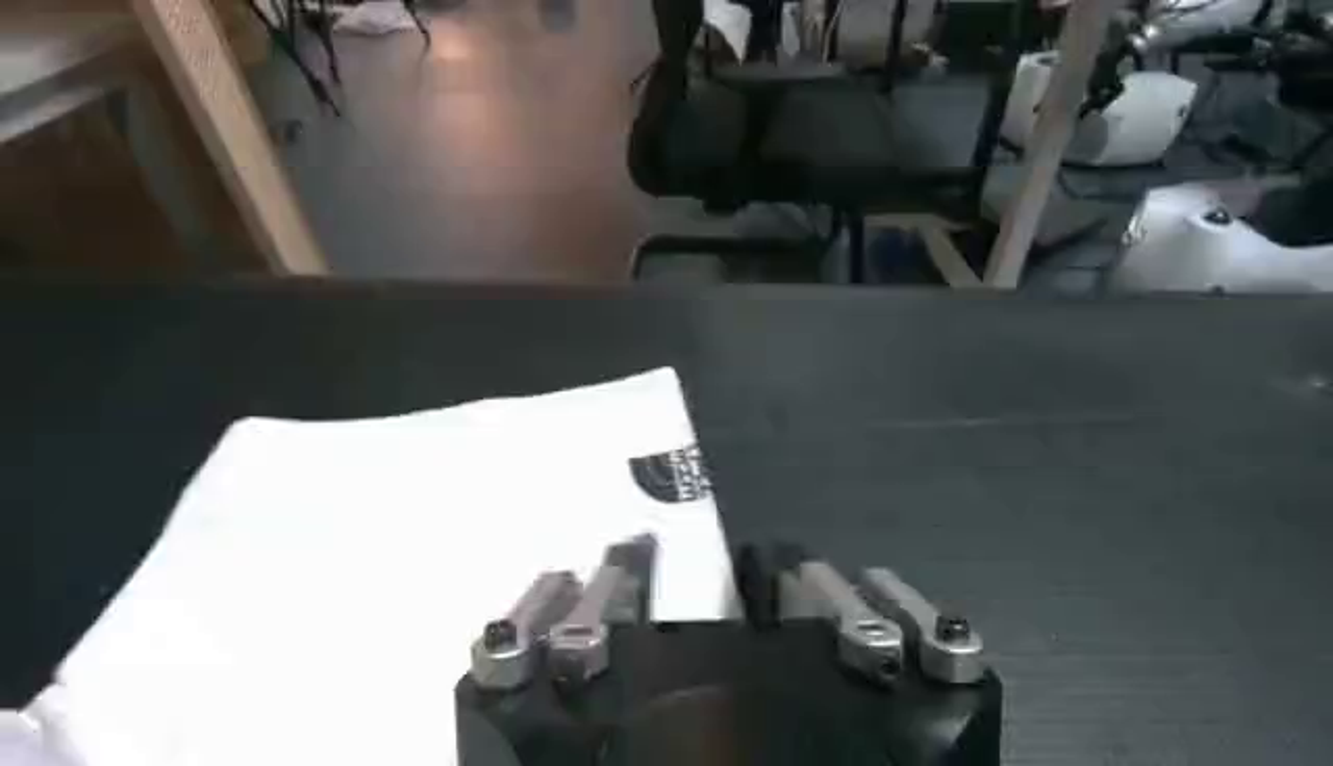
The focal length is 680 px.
Q1. Can I get the width of the small dark logo (inches)? Reply in plain English.
A1. Best guess: 1.0 in.

Q2. What's the camera depth reading for the shirt (inches)? Reply in plain English.
A2. Looks like 8.6 in.

Q3. Estimate how far from the lens the small dark logo is. Use inches. Reply in plain English.
A3. Estimated at 9.4 in.

Q4. Estimate how far the small dark logo near [667, 477] lies from the shirt near [398, 552] in the physical scene. Use inches. Reply in plain English.
A4. Approximately 3.6 in.

